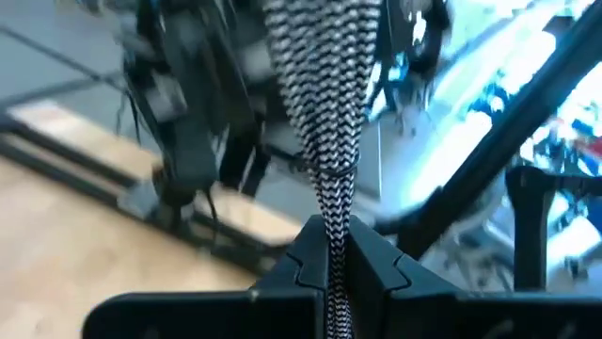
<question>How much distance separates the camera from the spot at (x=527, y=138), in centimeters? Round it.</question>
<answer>around 33cm</answer>
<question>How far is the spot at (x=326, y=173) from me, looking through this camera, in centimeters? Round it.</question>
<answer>around 9cm</answer>
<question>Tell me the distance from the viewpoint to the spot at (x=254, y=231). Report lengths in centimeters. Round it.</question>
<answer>around 60cm</answer>
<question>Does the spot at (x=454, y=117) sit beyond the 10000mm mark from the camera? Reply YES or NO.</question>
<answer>NO</answer>
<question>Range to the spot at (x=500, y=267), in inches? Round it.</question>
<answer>around 77in</answer>
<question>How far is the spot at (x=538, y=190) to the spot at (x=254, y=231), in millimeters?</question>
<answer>around 461mm</answer>
